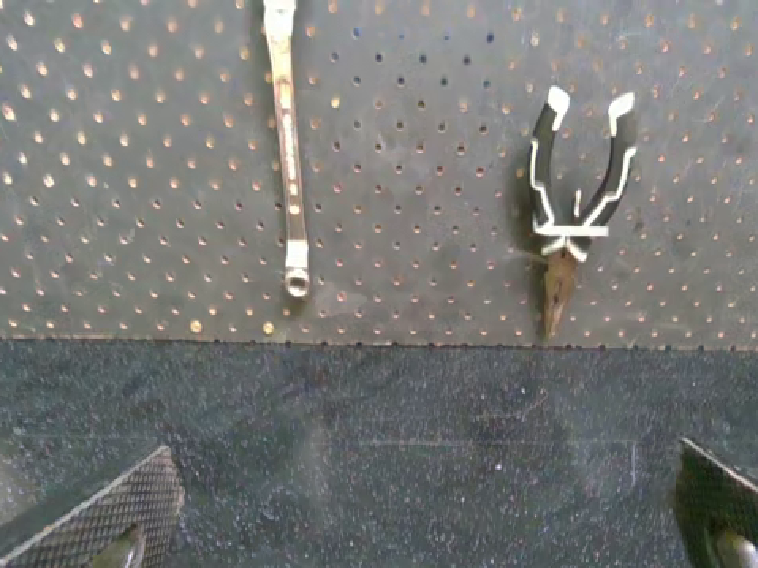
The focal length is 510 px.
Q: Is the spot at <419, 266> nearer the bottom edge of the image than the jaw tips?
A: no
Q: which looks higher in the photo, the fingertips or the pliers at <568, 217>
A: the pliers at <568, 217>
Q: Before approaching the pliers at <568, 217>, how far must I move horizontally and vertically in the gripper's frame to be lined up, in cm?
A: 8.8 centimeters to the right, 3.9 centimeters down
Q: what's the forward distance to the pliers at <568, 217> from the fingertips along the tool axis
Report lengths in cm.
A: 26.2 centimeters
